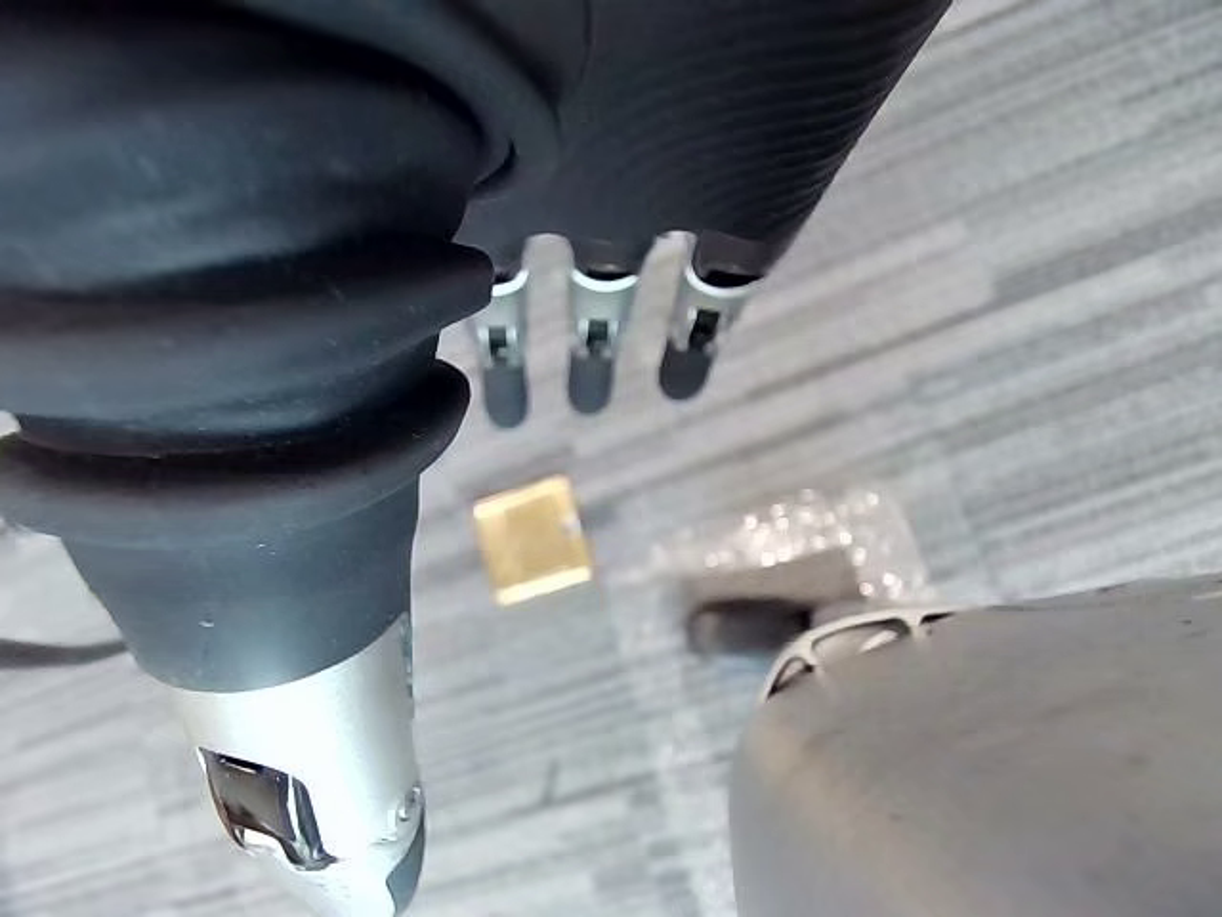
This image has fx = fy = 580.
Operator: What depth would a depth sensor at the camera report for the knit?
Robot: not in view
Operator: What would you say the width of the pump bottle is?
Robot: can't see any pump bottle
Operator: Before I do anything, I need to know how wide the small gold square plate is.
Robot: approx. 11.6 centimetres
